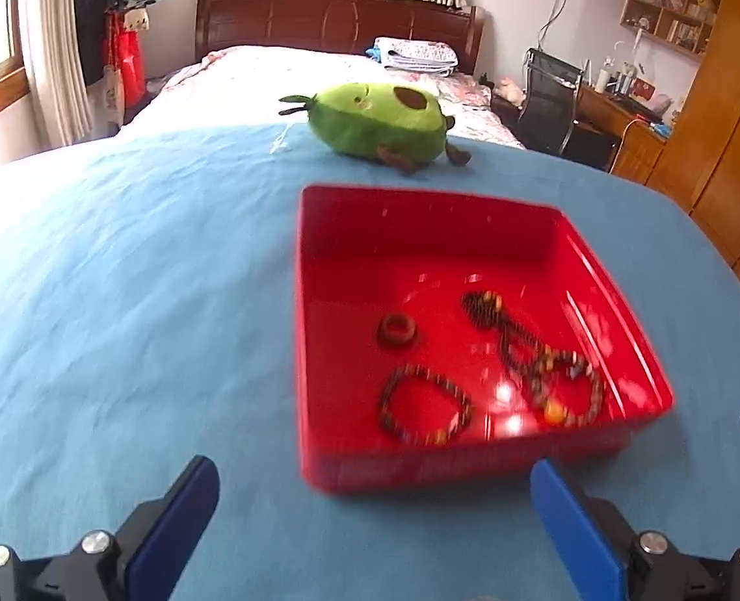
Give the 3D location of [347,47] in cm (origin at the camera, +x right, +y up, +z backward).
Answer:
(-14.8, 166.2, -222.5)

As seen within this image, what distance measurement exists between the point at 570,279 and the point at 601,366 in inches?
3.68

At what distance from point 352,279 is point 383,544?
0.22 metres

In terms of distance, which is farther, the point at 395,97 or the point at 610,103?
the point at 610,103

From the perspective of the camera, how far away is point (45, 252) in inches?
13.31

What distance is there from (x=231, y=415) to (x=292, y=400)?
43 millimetres

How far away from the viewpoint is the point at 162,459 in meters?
0.21

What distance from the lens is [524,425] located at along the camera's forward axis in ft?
0.88

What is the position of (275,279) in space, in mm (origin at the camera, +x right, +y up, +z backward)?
(-81, 19, -338)

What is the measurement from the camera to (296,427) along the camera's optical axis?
0.805ft

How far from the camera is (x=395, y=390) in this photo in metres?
0.27

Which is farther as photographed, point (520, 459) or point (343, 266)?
point (343, 266)

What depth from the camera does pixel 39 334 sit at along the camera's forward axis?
264 millimetres

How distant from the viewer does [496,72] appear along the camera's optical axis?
8.110 feet

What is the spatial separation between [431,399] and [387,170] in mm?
332

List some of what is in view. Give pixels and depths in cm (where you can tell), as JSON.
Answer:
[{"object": "dark ring", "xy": [396, 331]}, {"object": "red tray", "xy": [322, 343], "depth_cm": 29.6}, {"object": "bead bracelet", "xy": [424, 405]}, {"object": "long bead necklace", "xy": [536, 359]}, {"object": "blue cloth", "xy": [81, 349], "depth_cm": 26.1}, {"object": "avocado plush", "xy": [374, 119], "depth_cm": 46.5}]

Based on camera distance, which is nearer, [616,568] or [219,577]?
[616,568]

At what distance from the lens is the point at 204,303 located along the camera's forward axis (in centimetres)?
31.0
